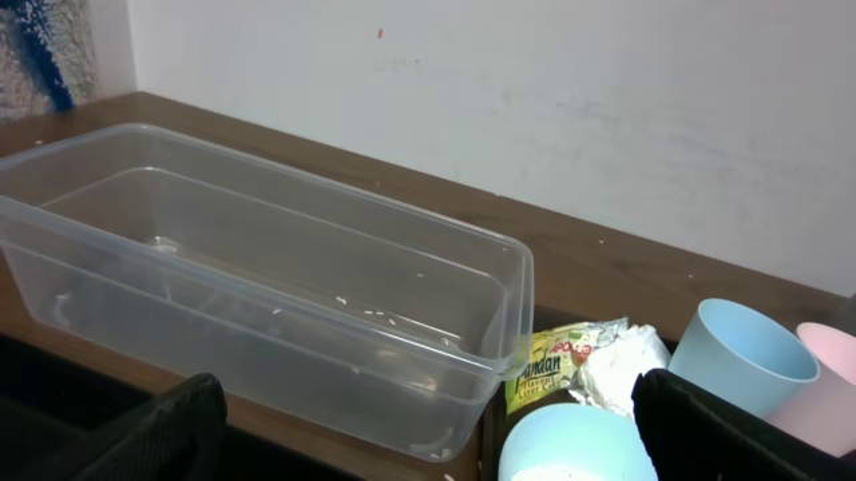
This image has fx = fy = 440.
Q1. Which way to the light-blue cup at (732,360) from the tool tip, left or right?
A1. right

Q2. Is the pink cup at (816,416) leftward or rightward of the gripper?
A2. right

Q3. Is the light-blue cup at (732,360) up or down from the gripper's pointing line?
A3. down

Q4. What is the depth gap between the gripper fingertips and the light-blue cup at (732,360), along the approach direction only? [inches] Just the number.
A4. 5.5

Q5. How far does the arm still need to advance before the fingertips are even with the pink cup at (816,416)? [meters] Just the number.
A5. 0.140

